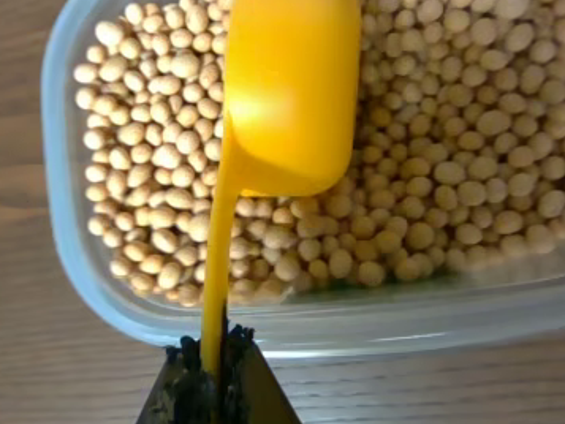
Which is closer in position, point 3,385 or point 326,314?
point 326,314

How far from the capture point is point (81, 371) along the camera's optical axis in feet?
0.708

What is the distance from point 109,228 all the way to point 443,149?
0.100 m

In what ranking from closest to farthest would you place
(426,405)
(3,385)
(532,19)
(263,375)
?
(263,375)
(532,19)
(426,405)
(3,385)

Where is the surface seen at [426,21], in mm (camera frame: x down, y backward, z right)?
(-55, -156, 41)

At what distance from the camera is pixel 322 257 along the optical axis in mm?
151

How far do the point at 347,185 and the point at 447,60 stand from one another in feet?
0.151

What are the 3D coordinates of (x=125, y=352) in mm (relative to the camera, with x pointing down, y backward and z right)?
(60, -212, -67)

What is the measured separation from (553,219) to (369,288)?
0.052 meters

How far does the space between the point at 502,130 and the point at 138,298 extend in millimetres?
112

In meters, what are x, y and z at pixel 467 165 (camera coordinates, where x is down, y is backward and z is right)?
(-0.013, -0.155, 0.051)

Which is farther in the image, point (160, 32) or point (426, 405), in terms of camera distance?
point (426, 405)

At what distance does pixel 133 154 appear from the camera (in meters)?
0.153

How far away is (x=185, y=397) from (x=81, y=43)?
11.3 centimetres

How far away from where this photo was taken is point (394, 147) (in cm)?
15.8

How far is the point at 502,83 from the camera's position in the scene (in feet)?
0.497

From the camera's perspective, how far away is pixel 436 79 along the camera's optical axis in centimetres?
15.9

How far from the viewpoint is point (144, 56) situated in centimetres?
15.6

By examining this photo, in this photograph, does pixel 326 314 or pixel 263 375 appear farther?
pixel 326 314

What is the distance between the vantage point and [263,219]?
153 mm

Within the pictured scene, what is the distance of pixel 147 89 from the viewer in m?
0.156

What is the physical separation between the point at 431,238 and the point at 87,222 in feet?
0.320

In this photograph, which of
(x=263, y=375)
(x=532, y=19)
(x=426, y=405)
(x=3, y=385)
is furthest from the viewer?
(x=3, y=385)
